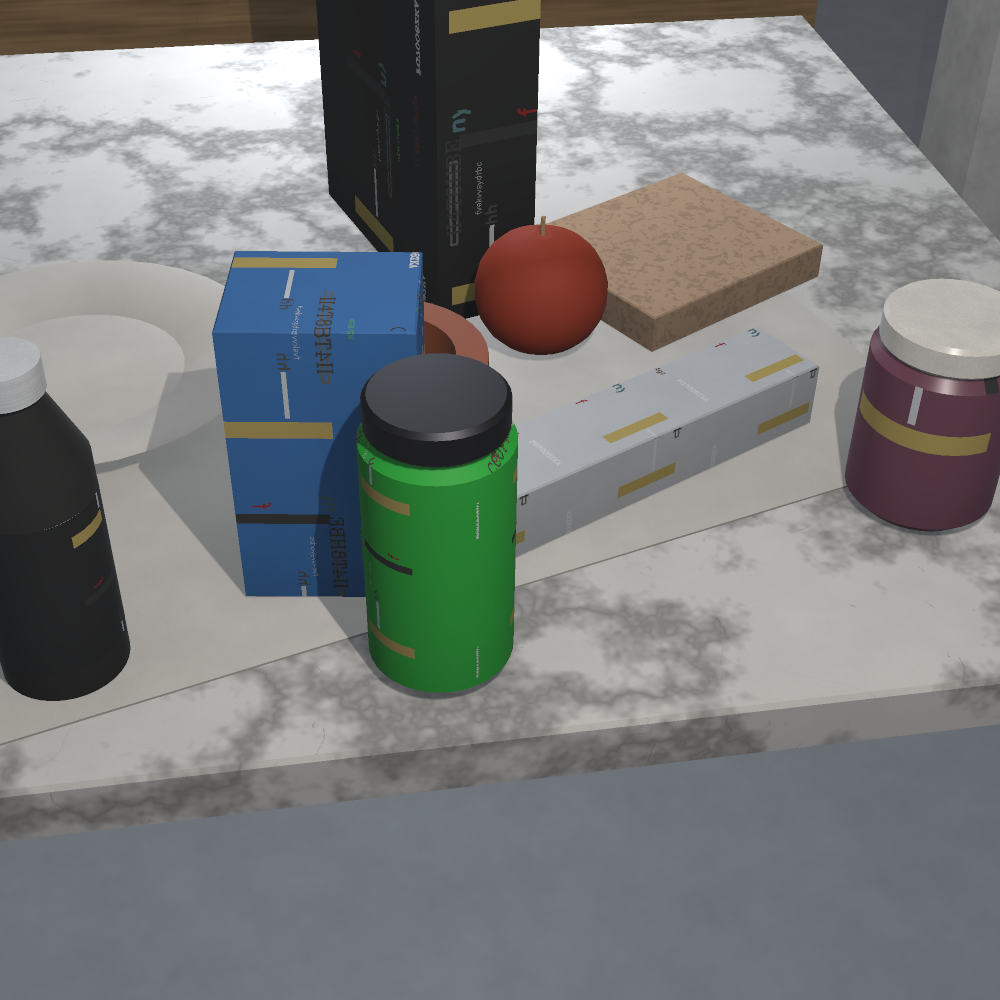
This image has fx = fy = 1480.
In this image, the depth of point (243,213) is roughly 92 cm.
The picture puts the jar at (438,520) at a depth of 54 cm.
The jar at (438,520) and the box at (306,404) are 8 cm apart.
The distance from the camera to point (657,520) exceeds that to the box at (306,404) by 11 cm.
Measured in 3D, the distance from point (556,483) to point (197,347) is 24 cm.
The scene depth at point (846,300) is 85 cm.
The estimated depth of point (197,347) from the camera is 78 cm.
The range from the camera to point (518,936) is 151 cm.
